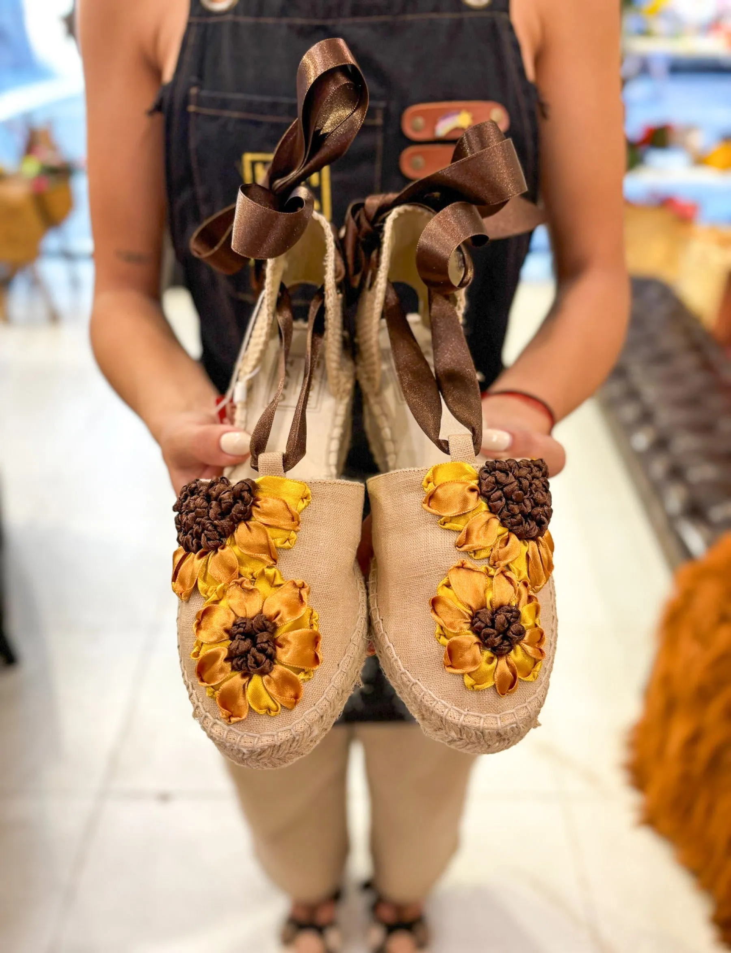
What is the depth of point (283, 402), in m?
0.366
